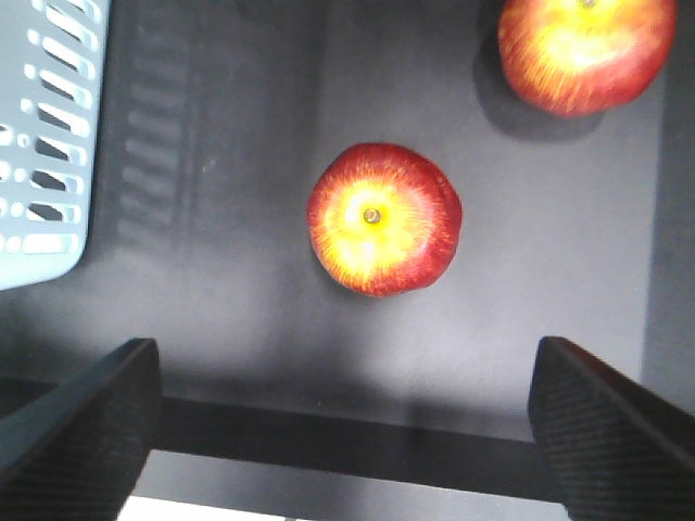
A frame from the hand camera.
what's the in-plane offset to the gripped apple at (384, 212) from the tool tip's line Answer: 1.7 cm to the right / 0.1 cm up
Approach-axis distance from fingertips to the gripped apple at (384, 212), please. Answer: 12.0 cm
